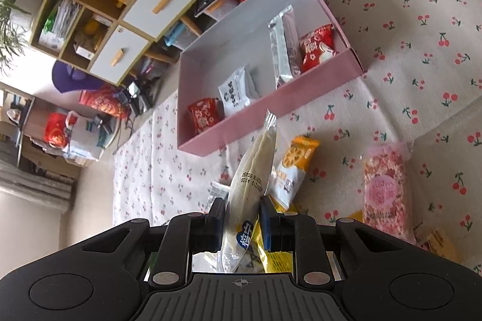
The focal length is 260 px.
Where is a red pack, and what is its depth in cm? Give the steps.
Pixel: (203, 111)
Endpoints: (192, 119), (217, 109)
Size in the image = √((217 − 192)² + (119 − 109)²) = 27 px
Real size ≈ 3.6 cm
Depth = focal length × real size / size in the image = 260 × 3.6 / 27 = 34.7 cm
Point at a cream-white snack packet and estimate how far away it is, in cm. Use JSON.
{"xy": [248, 187], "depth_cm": 12.4}
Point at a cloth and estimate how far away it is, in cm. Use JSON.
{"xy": [433, 39], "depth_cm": 19.0}
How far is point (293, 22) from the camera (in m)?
0.311
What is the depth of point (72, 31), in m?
0.952
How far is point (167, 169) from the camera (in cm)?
42.8
